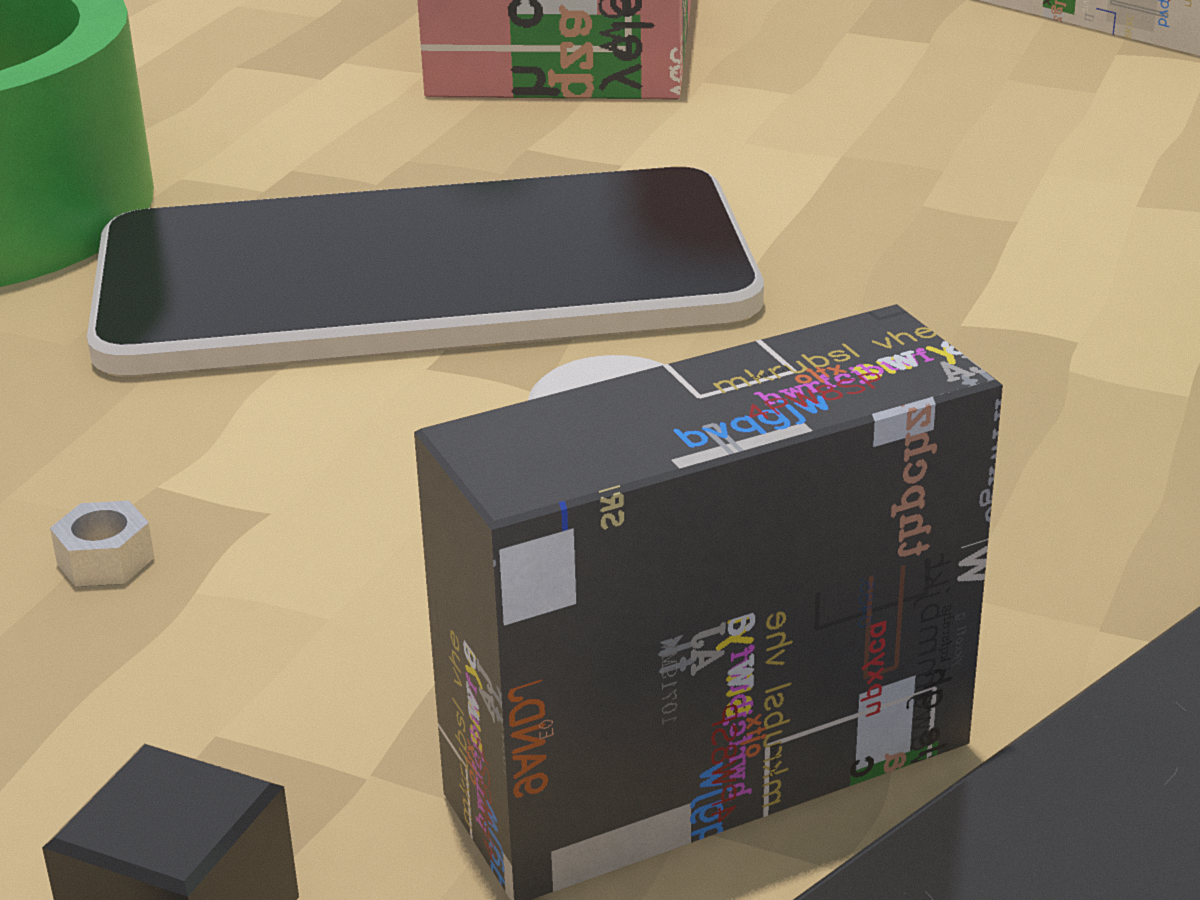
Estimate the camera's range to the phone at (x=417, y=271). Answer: 0.478m.
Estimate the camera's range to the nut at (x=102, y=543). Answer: 0.386m.
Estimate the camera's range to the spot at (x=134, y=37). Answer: 0.635m.
